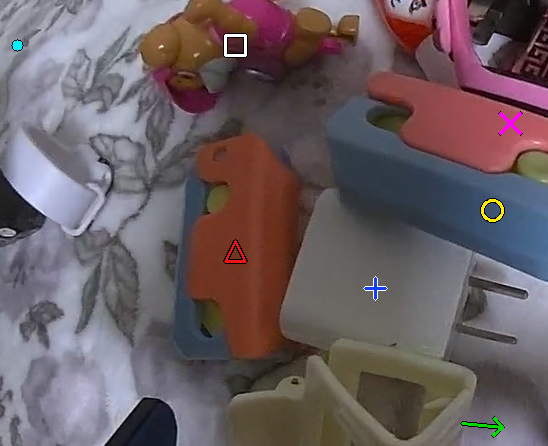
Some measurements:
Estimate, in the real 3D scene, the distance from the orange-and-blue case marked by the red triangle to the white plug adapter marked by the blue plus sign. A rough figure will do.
The Euclidean distance from the orange-and-blue case marked by the red triangle to the white plug adapter marked by the blue plus sign measures 45 mm.

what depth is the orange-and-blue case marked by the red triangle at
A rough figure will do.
Along the camera's viewing axis, the orange-and-blue case marked by the red triangle is 130 mm out.

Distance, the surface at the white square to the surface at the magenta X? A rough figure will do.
The distance separating the surface at the white square and the surface at the magenta X is roughly 100 mm.

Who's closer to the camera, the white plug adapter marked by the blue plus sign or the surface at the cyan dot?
Checking the white plug adapter marked by the blue plus sign against the surface at the cyan dot, the one with less depth is the white plug adapter marked by the blue plus sign.

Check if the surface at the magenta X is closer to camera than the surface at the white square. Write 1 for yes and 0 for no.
1

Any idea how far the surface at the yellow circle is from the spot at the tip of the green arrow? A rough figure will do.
Measured point to point, the surface at the yellow circle and the spot at the tip of the green arrow are 62 mm apart.

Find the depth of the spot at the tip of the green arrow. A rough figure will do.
The spot at the tip of the green arrow appears at a camera distance of 100 mm.

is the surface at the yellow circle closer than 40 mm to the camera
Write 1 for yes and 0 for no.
0

